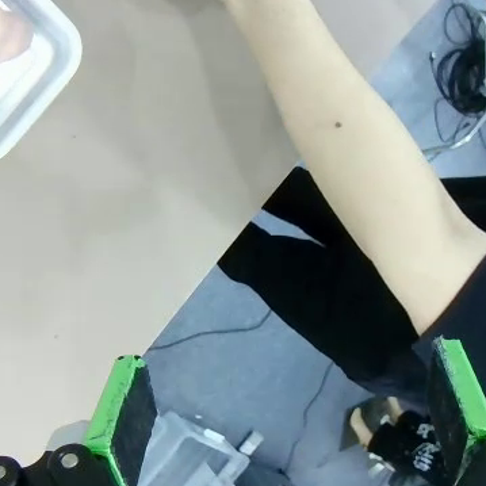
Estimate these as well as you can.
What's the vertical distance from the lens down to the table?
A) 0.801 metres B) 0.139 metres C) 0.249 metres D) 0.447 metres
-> D)
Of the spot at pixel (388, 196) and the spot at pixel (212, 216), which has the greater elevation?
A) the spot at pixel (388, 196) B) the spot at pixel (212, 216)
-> A)
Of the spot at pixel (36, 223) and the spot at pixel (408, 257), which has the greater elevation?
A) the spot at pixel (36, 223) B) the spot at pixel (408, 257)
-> B)
